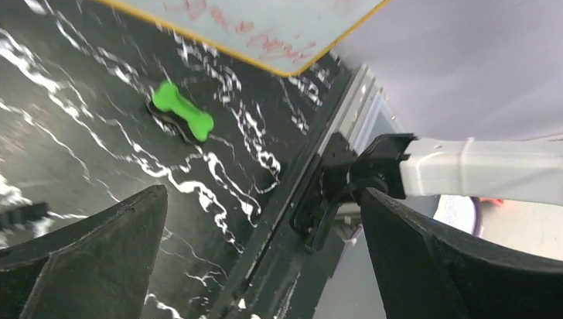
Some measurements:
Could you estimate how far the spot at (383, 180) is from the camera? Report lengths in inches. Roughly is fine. 17 in.
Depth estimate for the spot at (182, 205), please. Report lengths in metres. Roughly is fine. 0.37 m.
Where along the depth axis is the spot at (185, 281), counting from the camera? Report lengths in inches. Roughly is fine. 14 in.
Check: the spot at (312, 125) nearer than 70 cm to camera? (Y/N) Y.
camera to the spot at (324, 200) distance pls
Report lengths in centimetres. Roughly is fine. 51 cm.
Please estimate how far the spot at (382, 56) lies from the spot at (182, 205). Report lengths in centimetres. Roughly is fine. 49 cm.
